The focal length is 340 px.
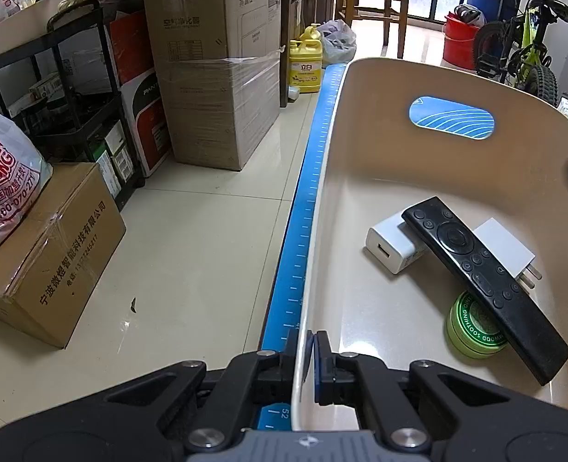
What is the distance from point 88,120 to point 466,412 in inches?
35.92

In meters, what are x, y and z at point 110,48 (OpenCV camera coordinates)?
(-0.448, -0.469, 0.708)

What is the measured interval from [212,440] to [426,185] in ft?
0.986

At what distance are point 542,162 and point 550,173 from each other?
1.4 cm

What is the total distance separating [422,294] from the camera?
0.227 metres

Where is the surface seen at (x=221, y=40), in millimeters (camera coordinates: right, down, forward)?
(-160, -469, 750)

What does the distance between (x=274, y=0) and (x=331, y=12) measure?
1140 millimetres

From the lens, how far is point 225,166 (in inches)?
41.70

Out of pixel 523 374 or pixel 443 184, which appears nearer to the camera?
pixel 523 374

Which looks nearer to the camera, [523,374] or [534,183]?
[523,374]

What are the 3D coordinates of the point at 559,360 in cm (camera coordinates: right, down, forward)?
(16.8, 7.7, 15.0)

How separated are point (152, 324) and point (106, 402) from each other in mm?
716

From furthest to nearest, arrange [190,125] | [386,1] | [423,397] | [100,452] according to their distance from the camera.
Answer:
[386,1]
[190,125]
[423,397]
[100,452]

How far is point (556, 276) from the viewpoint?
208mm

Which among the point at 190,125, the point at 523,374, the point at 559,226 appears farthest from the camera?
the point at 190,125

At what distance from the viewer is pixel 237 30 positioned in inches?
29.93

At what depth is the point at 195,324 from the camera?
715 mm

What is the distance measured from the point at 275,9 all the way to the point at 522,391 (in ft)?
3.703

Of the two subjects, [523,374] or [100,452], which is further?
[523,374]

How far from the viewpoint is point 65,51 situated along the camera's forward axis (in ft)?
2.341

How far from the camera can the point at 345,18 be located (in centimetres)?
159.4

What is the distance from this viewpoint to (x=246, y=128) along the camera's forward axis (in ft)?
3.302

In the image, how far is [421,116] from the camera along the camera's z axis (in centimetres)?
40.5
